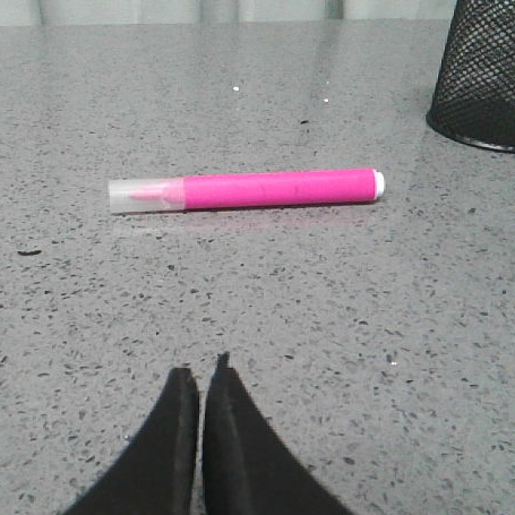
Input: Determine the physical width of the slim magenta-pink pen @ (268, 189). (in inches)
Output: 0.6 in
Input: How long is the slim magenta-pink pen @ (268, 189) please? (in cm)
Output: 13.0 cm
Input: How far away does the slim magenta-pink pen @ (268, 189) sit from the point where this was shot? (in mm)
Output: 263 mm
